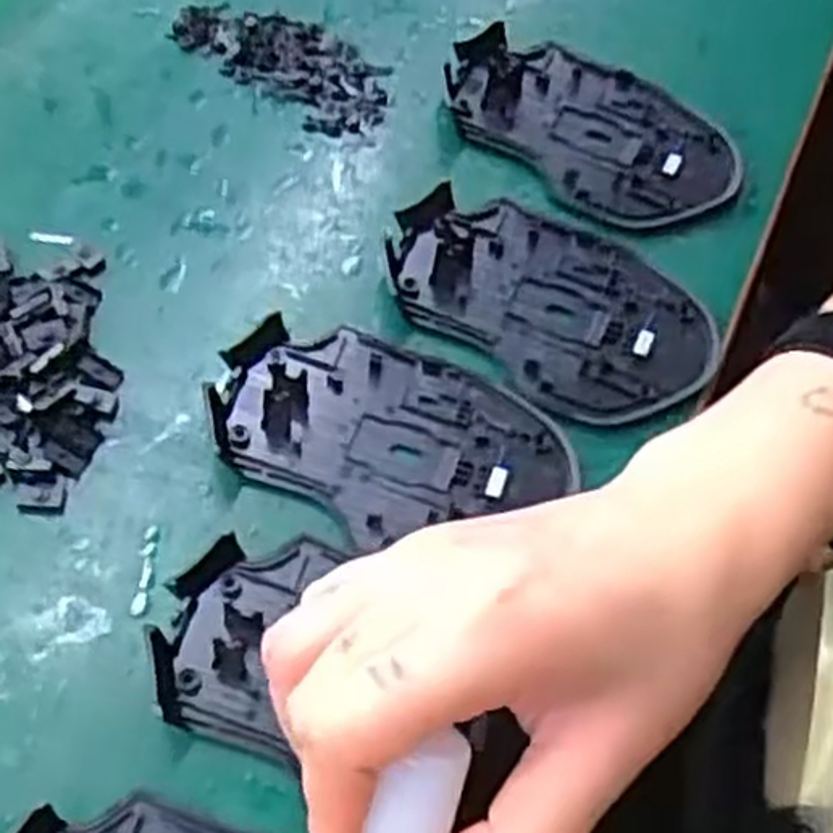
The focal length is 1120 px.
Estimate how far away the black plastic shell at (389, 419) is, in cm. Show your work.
Edges: (253, 328), (563, 495)
Real size ≈ 11.2 cm
Size in pixels = √((563 - 253)² + (495 - 328)²) = 352 px
Depth = focal length · real size / size in pixels = 1120 · 11.2 / 352 = 35.6 cm
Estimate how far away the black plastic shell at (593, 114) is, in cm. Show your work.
Edges: (453, 48), (734, 198)
Real size ≈ 12.3 cm
Size in pixels = √((734 - 453)² + (198 - 48)²) = 319 px
Depth = focal length · real size / size in pixels = 1120 · 12.3 / 319 = 43.2 cm
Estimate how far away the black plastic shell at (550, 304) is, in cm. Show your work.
Edges: (401, 209), (688, 399)
Real size ≈ 12.0 cm
Size in pixels = √((688 - 401)² + (399 - 209)²) = 344 px
Depth = focal length · real size / size in pixels = 1120 · 12.0 / 344 = 39.1 cm
